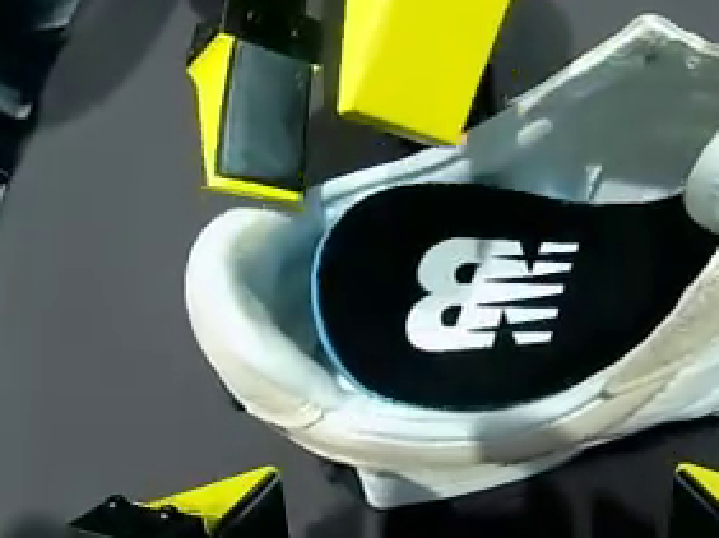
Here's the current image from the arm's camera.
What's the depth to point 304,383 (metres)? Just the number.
0.108

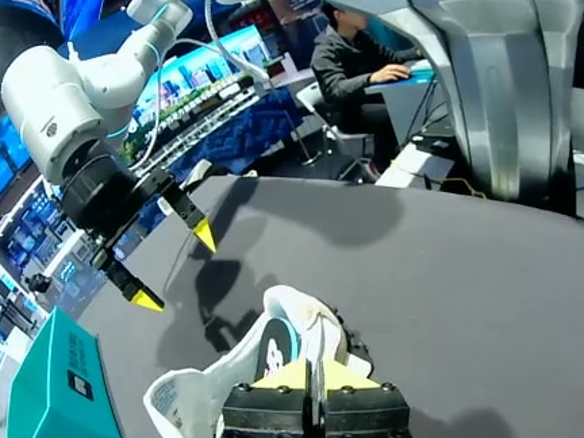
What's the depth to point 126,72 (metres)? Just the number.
0.348

